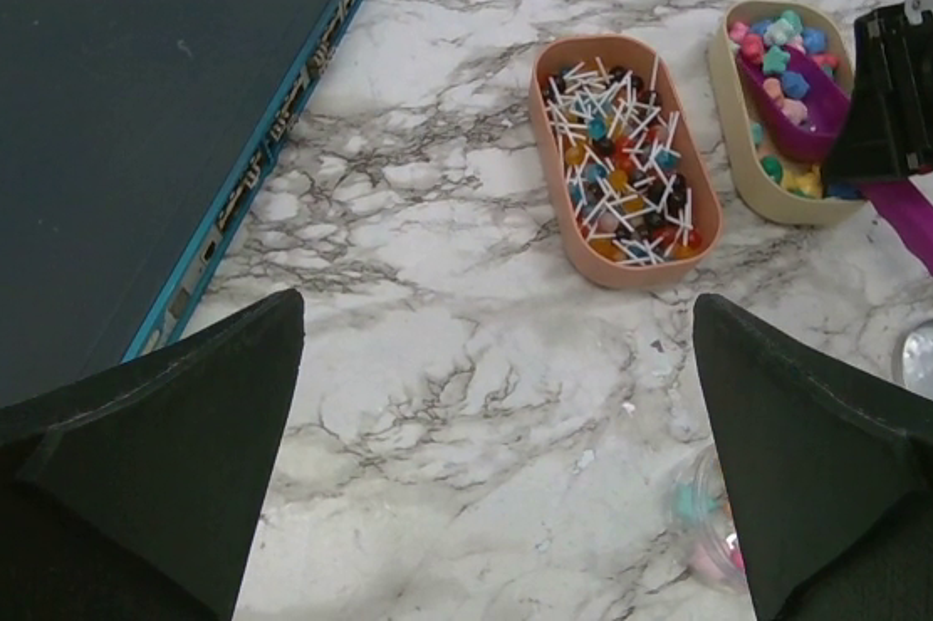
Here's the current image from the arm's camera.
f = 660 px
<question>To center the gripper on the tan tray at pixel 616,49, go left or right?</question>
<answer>right</answer>
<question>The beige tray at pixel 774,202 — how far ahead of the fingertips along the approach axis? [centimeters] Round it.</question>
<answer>23</answer>
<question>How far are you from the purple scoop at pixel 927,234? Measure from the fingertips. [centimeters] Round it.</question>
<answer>36</answer>
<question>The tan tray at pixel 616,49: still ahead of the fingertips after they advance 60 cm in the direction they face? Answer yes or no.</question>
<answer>No</answer>
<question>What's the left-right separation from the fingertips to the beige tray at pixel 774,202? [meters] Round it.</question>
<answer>right: 0.18</answer>
